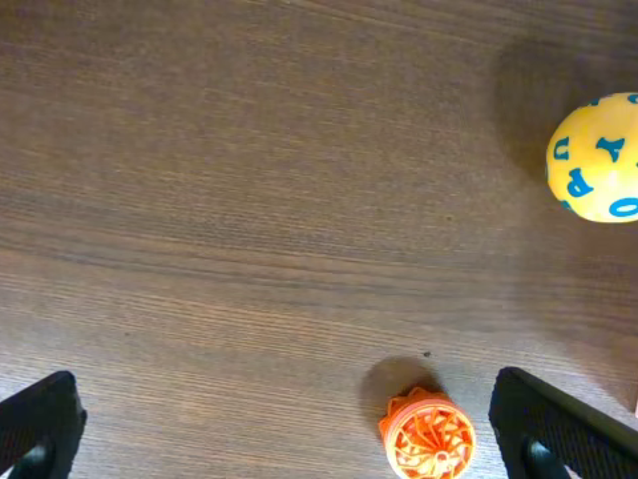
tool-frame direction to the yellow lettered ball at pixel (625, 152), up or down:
up
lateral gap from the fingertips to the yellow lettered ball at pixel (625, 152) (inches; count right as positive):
6.2
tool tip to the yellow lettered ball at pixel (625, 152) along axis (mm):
127
